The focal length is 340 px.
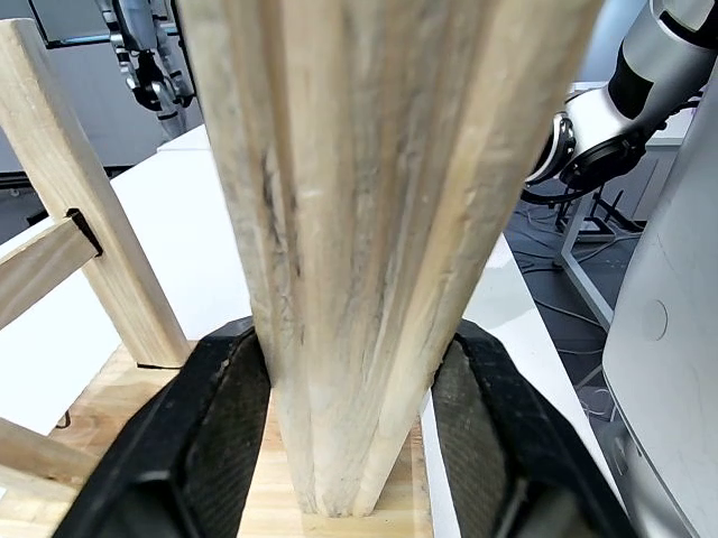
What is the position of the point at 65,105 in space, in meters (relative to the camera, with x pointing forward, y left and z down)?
(0.168, 0.146, -0.094)

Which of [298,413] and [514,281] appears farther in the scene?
[514,281]

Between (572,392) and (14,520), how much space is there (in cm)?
36.9

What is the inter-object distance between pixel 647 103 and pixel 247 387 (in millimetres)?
398

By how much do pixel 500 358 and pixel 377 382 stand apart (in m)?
0.030

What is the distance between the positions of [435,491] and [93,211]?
9.78 inches

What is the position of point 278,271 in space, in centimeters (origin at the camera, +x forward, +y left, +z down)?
(6.1, 1.5, -0.4)

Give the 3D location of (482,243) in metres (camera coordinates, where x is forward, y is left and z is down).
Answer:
(0.058, -0.021, -0.008)

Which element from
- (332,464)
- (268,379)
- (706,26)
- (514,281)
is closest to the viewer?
(268,379)

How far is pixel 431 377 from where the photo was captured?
8.3 cm

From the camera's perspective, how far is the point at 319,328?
7.0 centimetres

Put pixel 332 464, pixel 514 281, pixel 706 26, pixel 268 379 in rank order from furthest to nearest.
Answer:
pixel 514 281, pixel 706 26, pixel 332 464, pixel 268 379

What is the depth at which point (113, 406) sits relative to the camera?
0.239 meters

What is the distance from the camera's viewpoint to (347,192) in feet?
0.172

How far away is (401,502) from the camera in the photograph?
181 mm

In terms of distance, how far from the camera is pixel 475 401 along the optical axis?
0.062 meters

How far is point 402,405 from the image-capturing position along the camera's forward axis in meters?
0.090

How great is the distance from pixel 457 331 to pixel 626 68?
14.27 inches

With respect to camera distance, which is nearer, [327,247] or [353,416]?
[327,247]

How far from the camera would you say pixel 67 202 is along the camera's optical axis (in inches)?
7.37

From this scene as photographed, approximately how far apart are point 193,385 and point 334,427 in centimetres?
4.9

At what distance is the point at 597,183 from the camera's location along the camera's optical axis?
1.120 ft

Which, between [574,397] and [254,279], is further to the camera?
[574,397]
